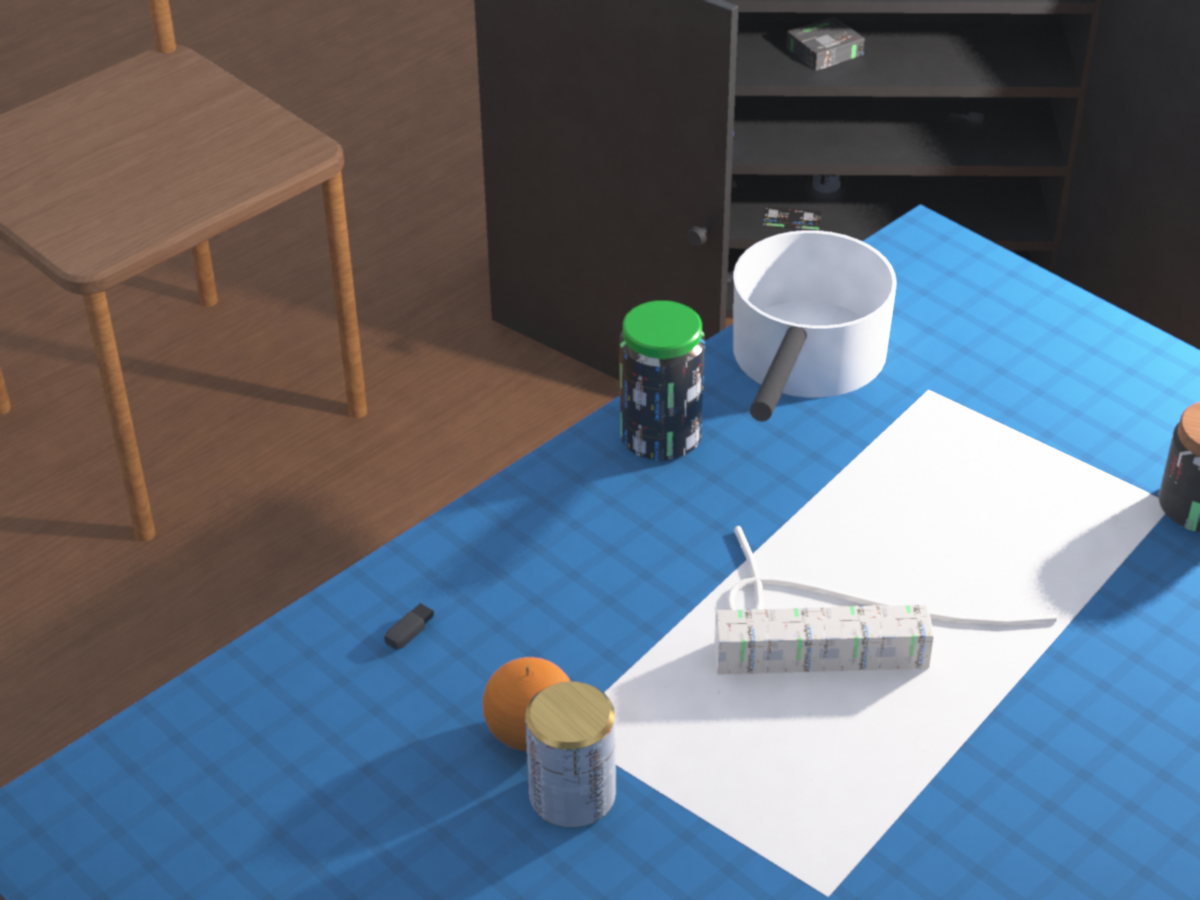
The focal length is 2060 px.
Can you tell how far the can @ [571, 753] is from the camera?
(A) 1.07 m (B) 0.68 m (C) 1.68 m (D) 2.65 m
(C) 1.68 m
Depth reading at the surface at [752, 221]?
(A) 1.59 m (B) 3.18 m
(B) 3.18 m
I want to know how far the jar @ [661, 380] is from the camera.
(A) 1.28 m (B) 0.82 m (C) 2.02 m (D) 3.18 m
(C) 2.02 m
Distance from camera to the plug @ [408, 627]: does it exceed 0.9 m?
(A) Yes (B) No
(A) Yes
The surface at [195, 501] is further than the surface at [268, 811] by how much?
(A) 2.76 m (B) 4.23 m (C) 1.80 m (D) 1.18 m
(D) 1.18 m
please estimate depth for the surface at [595, 402]
(A) 1.80 m (B) 0.61 m (C) 3.10 m (D) 1.05 m
(C) 3.10 m
